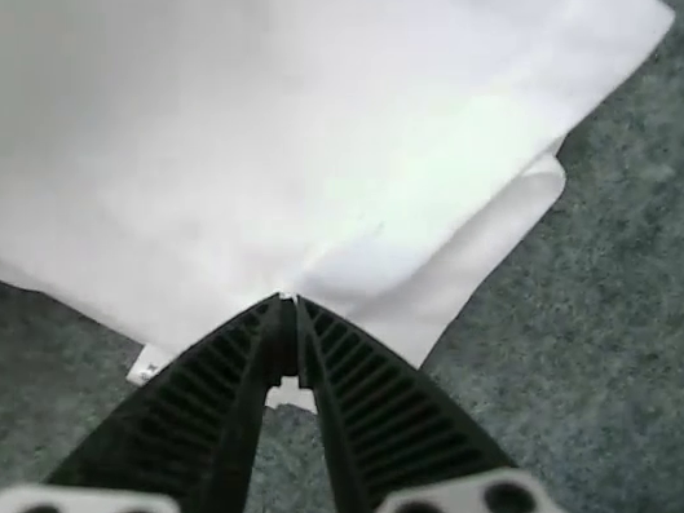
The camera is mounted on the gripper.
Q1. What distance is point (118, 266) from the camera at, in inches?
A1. approximately 6.4 inches

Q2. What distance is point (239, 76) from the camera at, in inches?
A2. approximately 5.9 inches

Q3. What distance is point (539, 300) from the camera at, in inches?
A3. approximately 6.9 inches

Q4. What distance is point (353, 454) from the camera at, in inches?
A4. approximately 3.5 inches

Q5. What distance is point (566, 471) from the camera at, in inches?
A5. approximately 7.6 inches

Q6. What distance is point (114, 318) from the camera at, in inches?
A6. approximately 6.6 inches

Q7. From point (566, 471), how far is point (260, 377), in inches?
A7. approximately 5.1 inches

